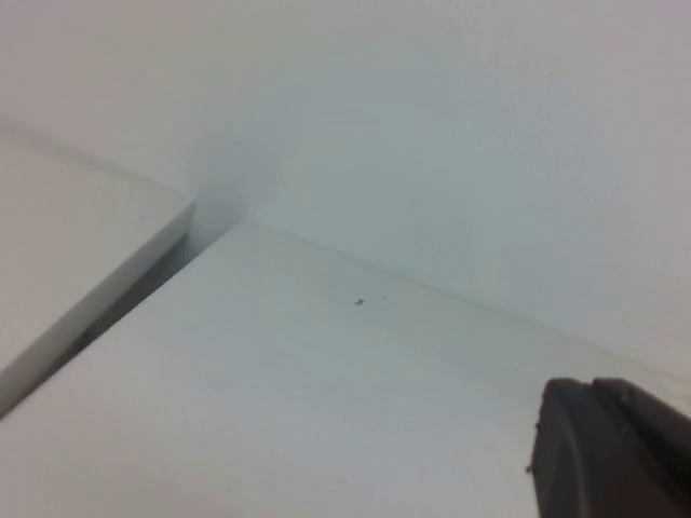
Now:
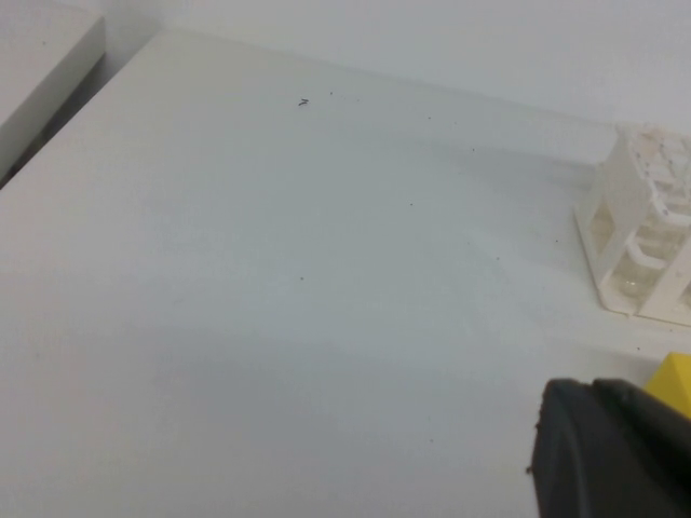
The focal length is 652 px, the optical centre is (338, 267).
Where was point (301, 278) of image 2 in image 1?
out of view
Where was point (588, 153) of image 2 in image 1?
hidden
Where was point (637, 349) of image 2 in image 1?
out of view
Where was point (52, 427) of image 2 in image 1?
out of view
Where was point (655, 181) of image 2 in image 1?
hidden
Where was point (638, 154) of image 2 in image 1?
hidden
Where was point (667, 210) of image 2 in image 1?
hidden
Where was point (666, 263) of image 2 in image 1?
out of view
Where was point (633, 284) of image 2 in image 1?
out of view
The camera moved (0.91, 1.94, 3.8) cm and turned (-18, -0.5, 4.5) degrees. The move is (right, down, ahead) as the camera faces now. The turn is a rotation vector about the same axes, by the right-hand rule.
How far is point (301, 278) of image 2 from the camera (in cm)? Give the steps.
Match in image 1: out of view, so can't triangulate
Depth by eye ≈ 38.1 cm
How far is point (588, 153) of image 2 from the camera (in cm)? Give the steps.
Match in image 1: hidden, so can't triangulate
Depth by eye ≈ 57.0 cm
